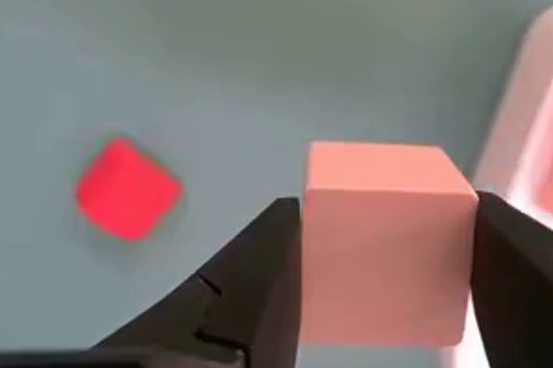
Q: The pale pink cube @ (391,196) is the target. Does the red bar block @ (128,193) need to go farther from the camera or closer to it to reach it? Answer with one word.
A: Closer.
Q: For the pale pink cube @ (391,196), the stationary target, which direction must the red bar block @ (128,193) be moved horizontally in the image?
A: Right.
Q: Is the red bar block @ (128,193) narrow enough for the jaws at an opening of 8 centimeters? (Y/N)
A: Y.
